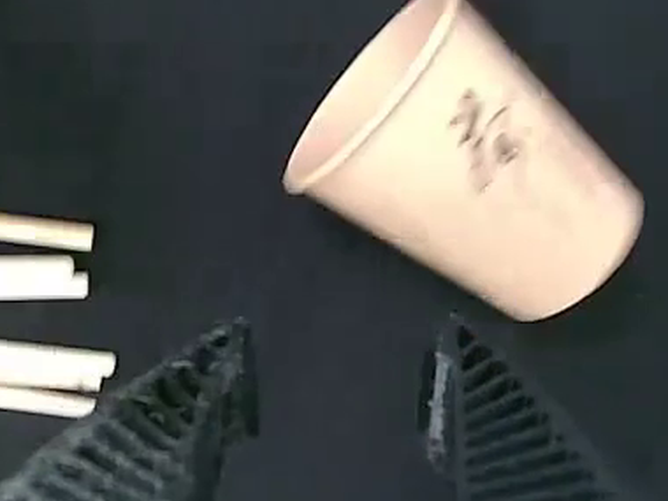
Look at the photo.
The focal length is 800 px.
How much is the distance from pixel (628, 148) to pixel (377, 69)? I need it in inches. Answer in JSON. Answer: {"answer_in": 3.9}
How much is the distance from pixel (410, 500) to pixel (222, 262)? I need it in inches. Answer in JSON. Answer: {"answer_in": 4.2}
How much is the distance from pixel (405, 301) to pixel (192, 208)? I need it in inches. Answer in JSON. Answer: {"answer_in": 3.2}
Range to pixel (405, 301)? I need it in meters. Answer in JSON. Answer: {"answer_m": 0.280}
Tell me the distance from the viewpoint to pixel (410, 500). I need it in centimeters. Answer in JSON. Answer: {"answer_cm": 28.5}
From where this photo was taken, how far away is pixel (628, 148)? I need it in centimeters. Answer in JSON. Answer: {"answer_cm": 28.5}
